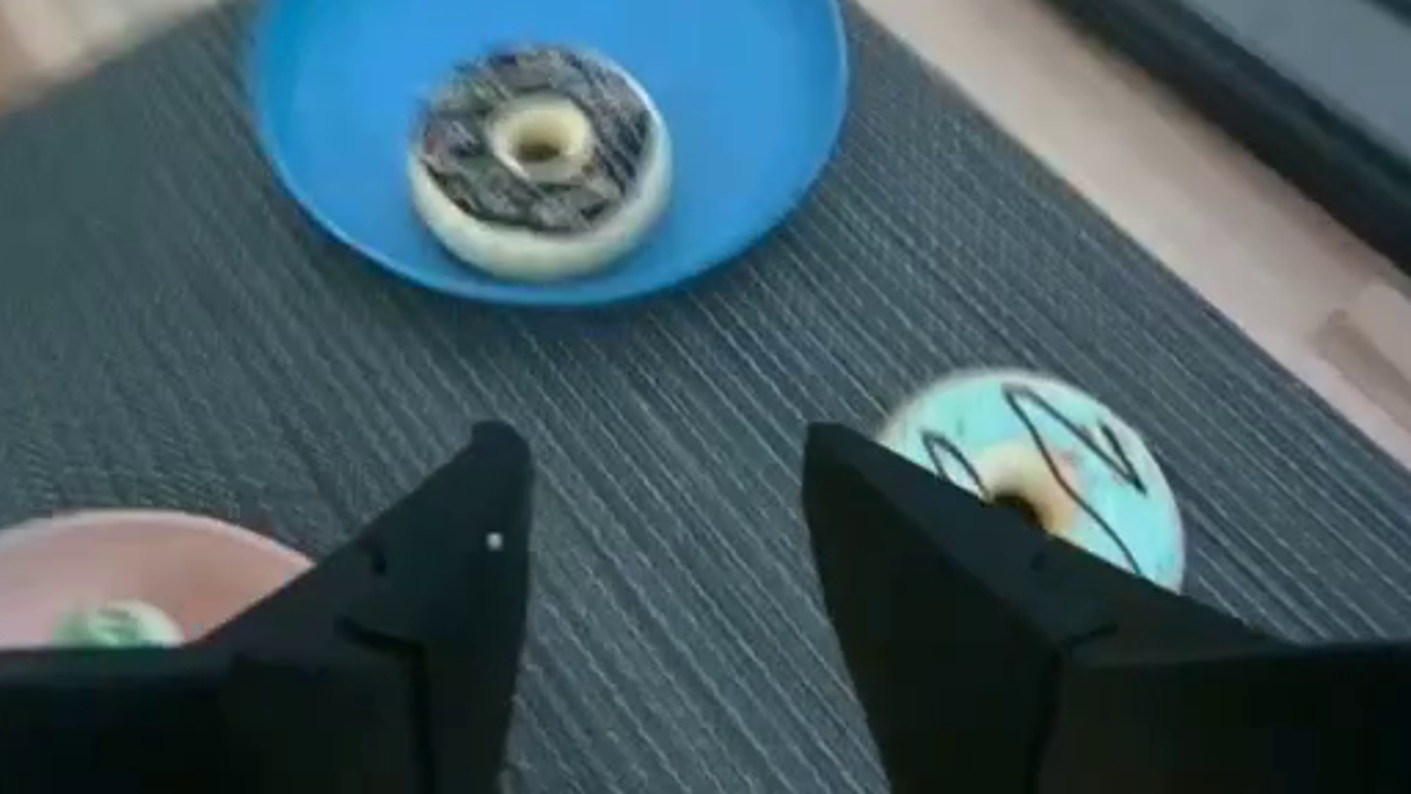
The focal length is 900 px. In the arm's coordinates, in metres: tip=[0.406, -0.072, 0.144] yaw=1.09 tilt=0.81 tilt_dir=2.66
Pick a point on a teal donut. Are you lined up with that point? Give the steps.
Teal donut: pixel (1037, 464)
Going straight down, the gripper lands at: (623, 613)
Error right in the picture ≈ 0.111 m
Error up in the picture ≈ 0.035 m
Picture right, in the arm's axes = (cos(yaw), sin(yaw)) = (cos(1.09), sin(1.09)) = (0.462, 0.887)
Picture up, in the arm's axes = (-sin(yaw), cos(yaw)) = (-0.887, 0.462)
Move = error right × picture right + error up × picture up = 0.111 × (0.462, 0.887) + 0.035 × (-0.887, 0.462) = (0.020, 0.115) m
Target = tip + move = (0.406, -0.072) + (0.020, 0.115) = (0.426, 0.043) m
Distance to move = √(0.020² + 0.115²) = 0.117 m
Lined up (within 0.02 m)? 0.117 ≥ 0.02, so no
